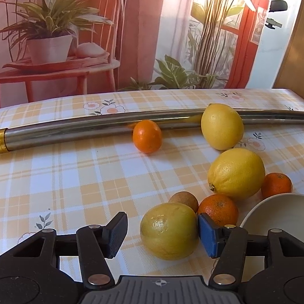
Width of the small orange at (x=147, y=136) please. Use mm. I'd estimate 35 millimetres.
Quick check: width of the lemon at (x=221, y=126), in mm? I'd say 59 millimetres.
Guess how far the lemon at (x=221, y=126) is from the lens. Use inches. Maybe 9.8 inches.
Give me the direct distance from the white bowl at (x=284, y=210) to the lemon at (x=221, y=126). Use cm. They're about 12.3 centimetres apart.
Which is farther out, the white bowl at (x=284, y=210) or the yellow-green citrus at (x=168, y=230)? My answer is the white bowl.
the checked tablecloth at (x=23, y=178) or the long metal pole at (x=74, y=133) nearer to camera The checked tablecloth is in front.
